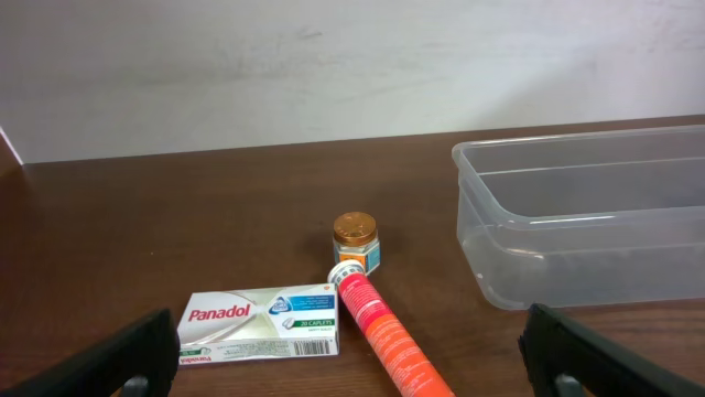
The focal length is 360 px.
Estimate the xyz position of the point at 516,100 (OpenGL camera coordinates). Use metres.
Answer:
(0.278, 0.168, -0.604)

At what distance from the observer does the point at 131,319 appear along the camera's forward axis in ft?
1.03

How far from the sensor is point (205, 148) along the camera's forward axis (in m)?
0.63

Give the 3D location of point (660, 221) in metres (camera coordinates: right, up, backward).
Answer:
(0.201, -0.014, -0.230)

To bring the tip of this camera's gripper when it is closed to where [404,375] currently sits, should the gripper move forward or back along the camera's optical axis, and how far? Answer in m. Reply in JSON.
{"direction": "forward", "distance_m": 0.131}

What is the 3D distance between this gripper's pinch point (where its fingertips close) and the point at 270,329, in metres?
0.19

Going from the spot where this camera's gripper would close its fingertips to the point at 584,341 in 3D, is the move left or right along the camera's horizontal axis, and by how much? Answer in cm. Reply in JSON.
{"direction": "right", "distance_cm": 4.8}

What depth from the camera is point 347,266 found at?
30.7cm

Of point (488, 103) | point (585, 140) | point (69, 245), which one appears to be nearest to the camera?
point (585, 140)

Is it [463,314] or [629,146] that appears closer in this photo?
[463,314]

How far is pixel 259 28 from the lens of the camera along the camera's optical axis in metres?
0.53

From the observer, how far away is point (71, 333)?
306 millimetres

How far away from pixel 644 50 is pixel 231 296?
706 mm

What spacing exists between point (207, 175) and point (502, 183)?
1.356ft

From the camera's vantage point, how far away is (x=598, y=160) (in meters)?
0.35

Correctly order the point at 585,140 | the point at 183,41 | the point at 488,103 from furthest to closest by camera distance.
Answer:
the point at 488,103 > the point at 183,41 > the point at 585,140

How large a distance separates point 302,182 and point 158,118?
0.964 ft

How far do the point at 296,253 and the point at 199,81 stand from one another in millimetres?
362

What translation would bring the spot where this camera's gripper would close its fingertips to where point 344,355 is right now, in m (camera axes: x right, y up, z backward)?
(-0.005, -0.084, -0.174)

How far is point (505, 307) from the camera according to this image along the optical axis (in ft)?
0.97

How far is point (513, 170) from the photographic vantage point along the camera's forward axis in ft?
1.15

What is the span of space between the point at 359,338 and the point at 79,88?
0.60 meters

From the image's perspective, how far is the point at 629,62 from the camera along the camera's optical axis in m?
0.58

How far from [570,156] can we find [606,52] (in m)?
0.35

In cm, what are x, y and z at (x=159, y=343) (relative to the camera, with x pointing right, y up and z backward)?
(-4.7, -3.5, -8.6)

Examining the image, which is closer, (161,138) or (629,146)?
(629,146)
